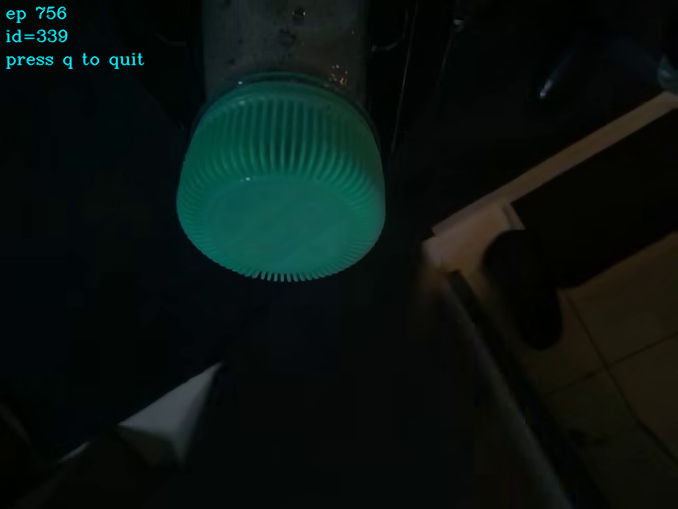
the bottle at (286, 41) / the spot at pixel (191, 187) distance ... 3 centimeters.
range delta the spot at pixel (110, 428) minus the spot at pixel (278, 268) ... 73 centimeters.
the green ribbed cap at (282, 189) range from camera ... 6 centimeters.
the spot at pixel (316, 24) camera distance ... 7 centimeters.
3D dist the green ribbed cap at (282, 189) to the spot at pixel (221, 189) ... 1 centimeter.
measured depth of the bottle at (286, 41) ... 7 centimeters.
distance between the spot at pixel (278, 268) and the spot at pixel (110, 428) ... 90 centimeters.
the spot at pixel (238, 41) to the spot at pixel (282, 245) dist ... 3 centimeters.
